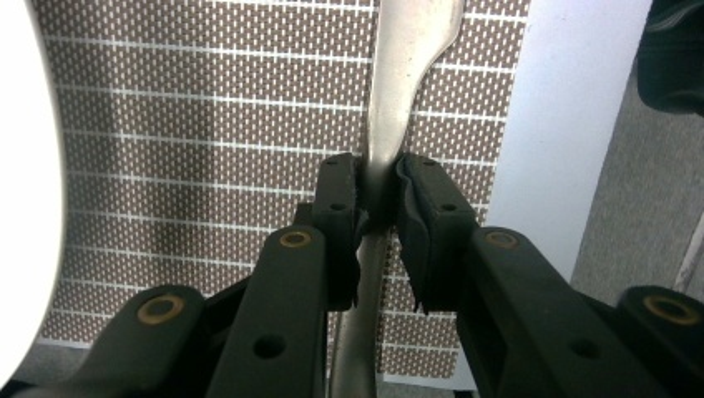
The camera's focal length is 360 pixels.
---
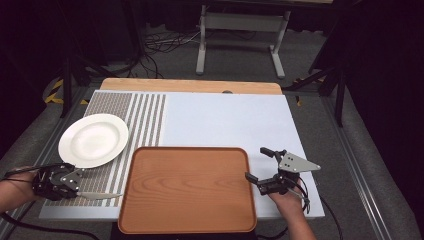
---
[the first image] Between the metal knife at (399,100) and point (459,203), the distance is 3.9 cm.
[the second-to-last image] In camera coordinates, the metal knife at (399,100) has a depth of 10.3 cm.
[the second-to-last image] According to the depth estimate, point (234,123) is 10.6 cm from the camera.
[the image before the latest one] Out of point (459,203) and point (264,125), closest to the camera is point (459,203).
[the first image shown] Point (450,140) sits 10.6 cm from the camera.
